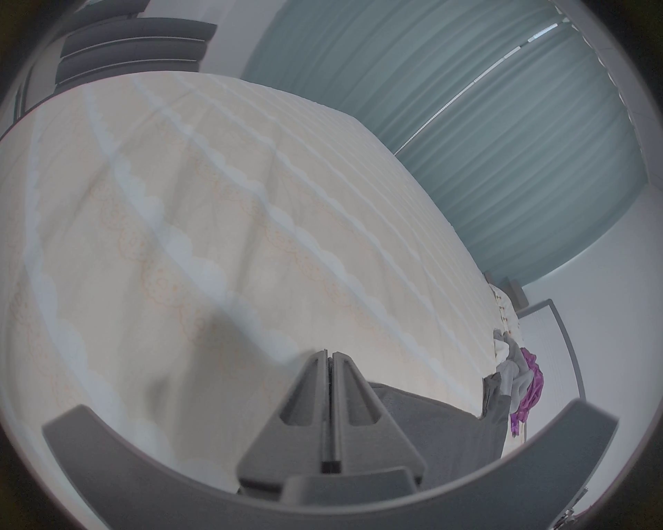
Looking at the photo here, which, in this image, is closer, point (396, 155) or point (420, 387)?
point (420, 387)

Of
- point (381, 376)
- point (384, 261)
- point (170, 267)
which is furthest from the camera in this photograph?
point (384, 261)

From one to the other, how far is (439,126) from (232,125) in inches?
54.16

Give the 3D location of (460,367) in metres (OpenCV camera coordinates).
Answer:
(0.201, 0.158, 0.215)

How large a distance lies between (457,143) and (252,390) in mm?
1531

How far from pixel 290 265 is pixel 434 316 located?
214 millimetres

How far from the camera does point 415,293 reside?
22.0cm

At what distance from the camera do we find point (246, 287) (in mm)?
97

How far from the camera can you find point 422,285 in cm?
24.6

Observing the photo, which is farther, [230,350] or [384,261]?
[384,261]

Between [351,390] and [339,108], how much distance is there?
1621mm

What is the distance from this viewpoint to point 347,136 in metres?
0.454

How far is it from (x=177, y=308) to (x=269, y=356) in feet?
0.173

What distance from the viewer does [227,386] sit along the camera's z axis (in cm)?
6.7

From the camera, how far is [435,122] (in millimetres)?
902

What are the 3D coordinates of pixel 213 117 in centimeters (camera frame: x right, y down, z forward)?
(-13.7, -17.4, 14.9)

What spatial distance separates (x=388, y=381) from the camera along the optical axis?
0.411 feet

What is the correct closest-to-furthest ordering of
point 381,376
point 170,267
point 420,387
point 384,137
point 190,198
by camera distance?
point 170,267
point 190,198
point 381,376
point 420,387
point 384,137

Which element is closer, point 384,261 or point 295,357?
point 295,357

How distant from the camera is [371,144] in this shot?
2.075 ft

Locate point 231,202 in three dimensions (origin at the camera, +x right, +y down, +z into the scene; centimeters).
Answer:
(-7.3, -4.6, 11.7)

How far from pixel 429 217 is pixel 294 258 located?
1.904 feet

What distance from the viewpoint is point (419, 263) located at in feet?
0.906
